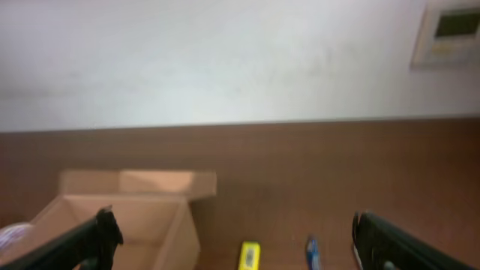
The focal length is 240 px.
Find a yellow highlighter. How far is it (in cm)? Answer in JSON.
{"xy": [250, 246], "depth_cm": 34.4}
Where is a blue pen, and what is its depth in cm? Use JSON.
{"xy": [312, 247], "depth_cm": 34.3}
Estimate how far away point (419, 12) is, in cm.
51.3
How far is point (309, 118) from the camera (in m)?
0.667
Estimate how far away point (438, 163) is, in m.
0.473
